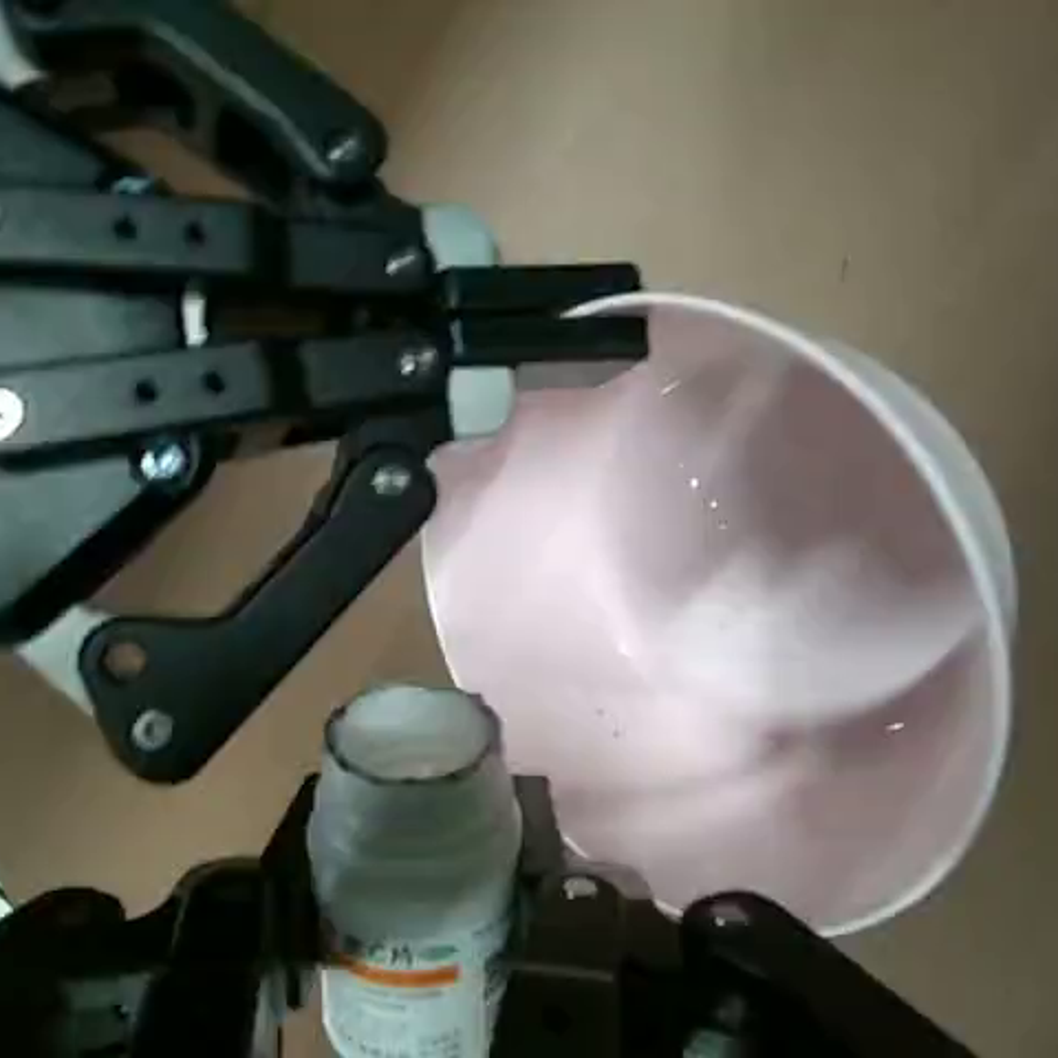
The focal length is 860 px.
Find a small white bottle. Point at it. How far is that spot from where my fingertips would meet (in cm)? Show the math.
Where the fingertips would meet: at (430, 818), depth ≈ 15.6 cm
Small white bottle: at (415, 821), depth ≈ 11.5 cm
Ahead = object depth - fingertip depth = 11.5 - 15.6 = -4.1 cm
Right of the fingertips ≈ 0.0 cm
Down from the fingertips ≈ -1.3 cm
Straight-line distance = √(ahead² + right² + down²) = √((-4.1)² + 0.0² + (-1.3)²) = 4.3 cm
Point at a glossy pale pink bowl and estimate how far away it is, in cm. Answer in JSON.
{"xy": [724, 571], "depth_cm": 20.6}
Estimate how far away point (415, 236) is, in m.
0.14
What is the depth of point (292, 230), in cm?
12.8
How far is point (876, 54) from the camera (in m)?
0.40
